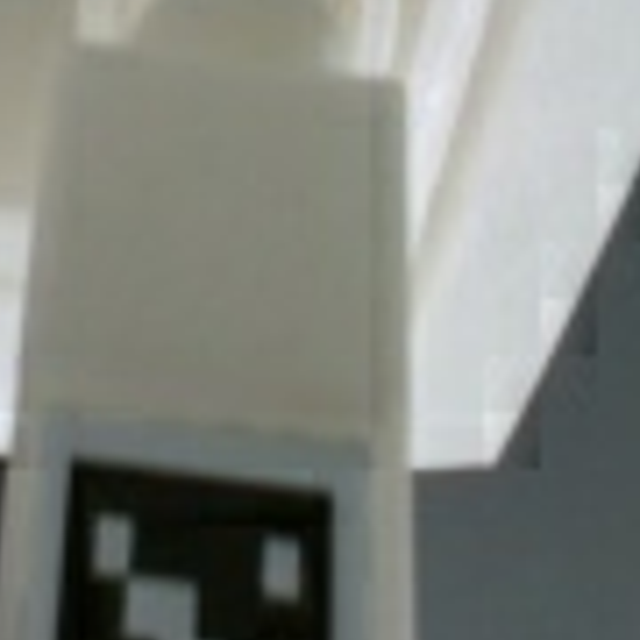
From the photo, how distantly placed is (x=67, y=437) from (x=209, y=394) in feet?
0.037

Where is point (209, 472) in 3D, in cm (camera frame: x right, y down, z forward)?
(-0.8, 0.7, 8.6)

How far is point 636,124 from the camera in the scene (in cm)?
12.8

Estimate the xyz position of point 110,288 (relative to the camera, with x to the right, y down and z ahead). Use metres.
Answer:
(-0.017, -0.001, 0.089)

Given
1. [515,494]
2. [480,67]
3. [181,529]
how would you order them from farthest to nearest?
[515,494]
[480,67]
[181,529]

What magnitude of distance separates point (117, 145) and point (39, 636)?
0.024 meters

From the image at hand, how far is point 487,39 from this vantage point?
0.119 meters

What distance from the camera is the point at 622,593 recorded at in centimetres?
25.0

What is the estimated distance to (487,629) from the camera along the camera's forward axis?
0.250m

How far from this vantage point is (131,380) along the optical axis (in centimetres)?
8.7

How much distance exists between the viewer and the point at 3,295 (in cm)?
12.8

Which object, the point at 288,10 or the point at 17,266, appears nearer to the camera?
the point at 288,10

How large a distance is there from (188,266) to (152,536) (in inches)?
0.52

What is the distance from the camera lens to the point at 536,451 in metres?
0.217

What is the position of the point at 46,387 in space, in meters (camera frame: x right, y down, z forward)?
(-0.021, 0.003, 0.086)

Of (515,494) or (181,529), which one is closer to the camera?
(181,529)

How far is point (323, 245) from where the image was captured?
92 mm

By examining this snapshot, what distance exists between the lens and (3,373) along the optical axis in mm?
134

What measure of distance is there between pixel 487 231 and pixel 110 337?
5.9cm

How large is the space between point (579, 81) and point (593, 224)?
15 millimetres

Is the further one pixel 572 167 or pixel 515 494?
pixel 515 494

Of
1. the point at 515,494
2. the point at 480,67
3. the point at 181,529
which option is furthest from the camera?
the point at 515,494
